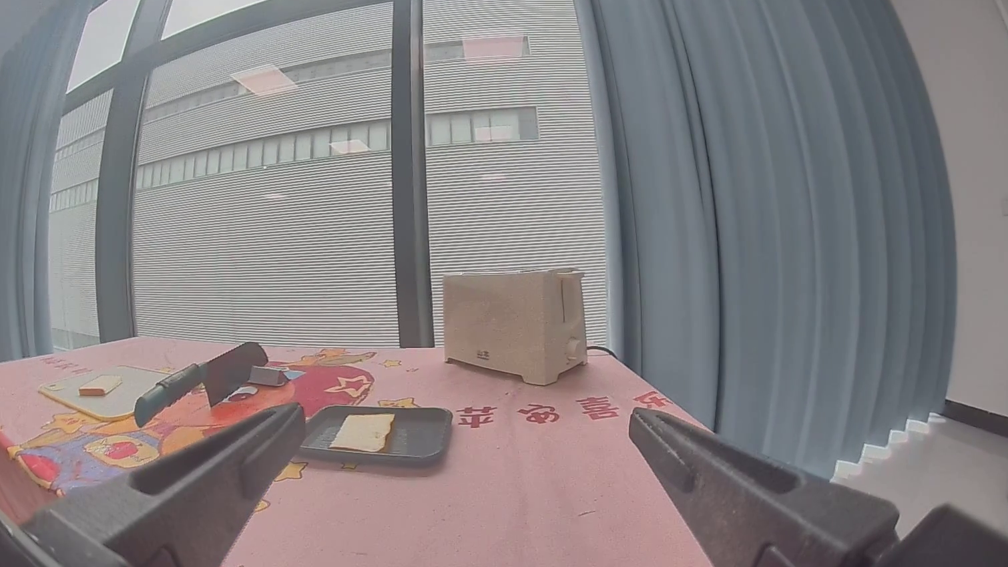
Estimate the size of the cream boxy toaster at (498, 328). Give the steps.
True size ≈ 23.8 cm
Edges: (444, 331), (585, 325)
Size in the image = √((585 − 444)² + (331 − 325)²) = 141 px
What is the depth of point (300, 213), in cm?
118.2
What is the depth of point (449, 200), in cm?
108.4
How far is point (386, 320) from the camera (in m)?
1.15
